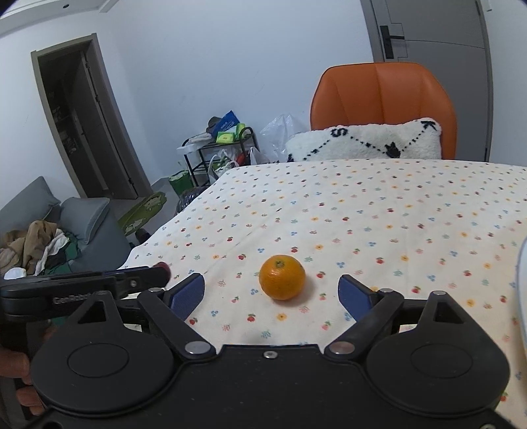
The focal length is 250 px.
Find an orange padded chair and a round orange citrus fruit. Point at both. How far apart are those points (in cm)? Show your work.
Orange padded chair: pixel (384, 96), depth ≈ 67.8 cm
Round orange citrus fruit: pixel (282, 277), depth ≈ 19.1 cm
Gap across the image ≈ 57.7 cm
Depth gap = 67.8 − 19.1 = 48.7 cm
Straight-line distance = √(gap across the image² + depth gap²) = √(57.7² + 48.7²) = 75.5 cm
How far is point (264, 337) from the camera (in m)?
0.177
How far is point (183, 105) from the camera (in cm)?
200.6
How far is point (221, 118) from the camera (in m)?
1.943
